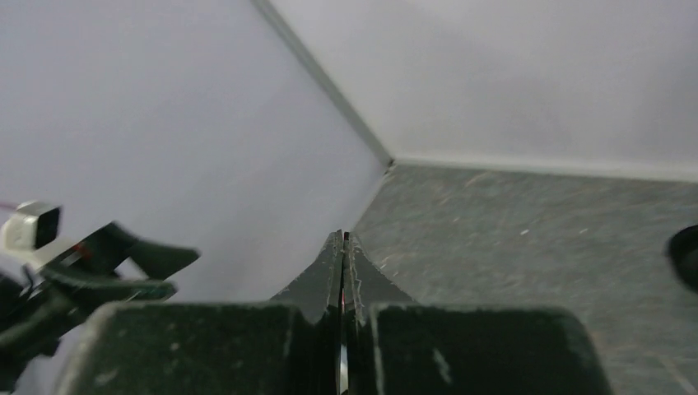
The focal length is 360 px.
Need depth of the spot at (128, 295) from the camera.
Around 37.1 centimeters
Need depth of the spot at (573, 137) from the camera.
Around 66.4 centimeters
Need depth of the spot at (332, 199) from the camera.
Around 107.0 centimeters
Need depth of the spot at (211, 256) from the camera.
Around 88.3 centimeters
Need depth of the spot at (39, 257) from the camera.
Around 37.3 centimeters
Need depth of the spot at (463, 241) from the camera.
Around 76.3 centimeters
